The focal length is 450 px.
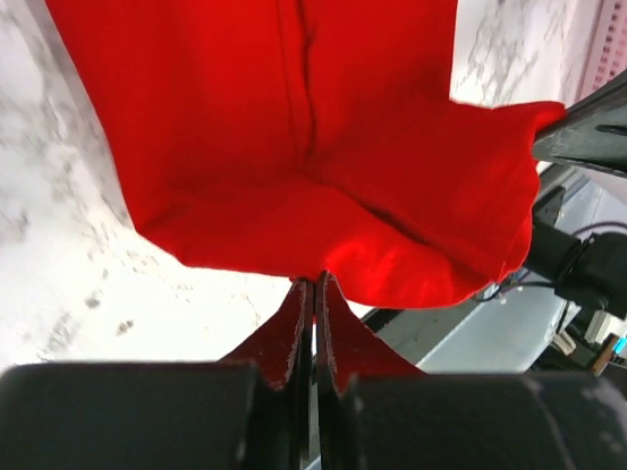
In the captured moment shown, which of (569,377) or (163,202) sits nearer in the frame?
(569,377)

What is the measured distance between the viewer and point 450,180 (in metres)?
0.231

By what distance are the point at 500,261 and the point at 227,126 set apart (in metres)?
0.144

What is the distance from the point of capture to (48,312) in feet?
0.663

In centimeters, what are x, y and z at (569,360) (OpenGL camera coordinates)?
(185.8, -91.3, -318.4)

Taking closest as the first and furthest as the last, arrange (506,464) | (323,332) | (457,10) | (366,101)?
1. (506,464)
2. (323,332)
3. (366,101)
4. (457,10)

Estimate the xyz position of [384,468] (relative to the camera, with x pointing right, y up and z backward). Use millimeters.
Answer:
(5, -16, -30)

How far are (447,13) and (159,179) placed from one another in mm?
210

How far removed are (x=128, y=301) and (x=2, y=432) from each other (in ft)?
0.692

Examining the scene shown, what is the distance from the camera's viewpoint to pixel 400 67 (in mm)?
275

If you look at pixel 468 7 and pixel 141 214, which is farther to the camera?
pixel 468 7

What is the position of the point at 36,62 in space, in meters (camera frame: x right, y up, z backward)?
(-0.099, 0.061, -0.157)

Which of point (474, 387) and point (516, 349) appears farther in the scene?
point (516, 349)

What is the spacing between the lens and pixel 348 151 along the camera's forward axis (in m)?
0.262

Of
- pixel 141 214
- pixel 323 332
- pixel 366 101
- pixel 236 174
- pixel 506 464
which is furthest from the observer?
pixel 366 101

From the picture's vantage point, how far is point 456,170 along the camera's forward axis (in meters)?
0.234

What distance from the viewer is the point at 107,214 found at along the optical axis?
0.200 meters

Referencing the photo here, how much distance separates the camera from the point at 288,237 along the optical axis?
0.645 feet

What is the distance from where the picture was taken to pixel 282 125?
0.782 feet

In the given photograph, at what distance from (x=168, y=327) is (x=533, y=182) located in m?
0.211

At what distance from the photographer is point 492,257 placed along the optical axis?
20.2 centimetres

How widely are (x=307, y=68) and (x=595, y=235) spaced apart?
43.2cm

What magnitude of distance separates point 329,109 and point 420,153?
0.189ft
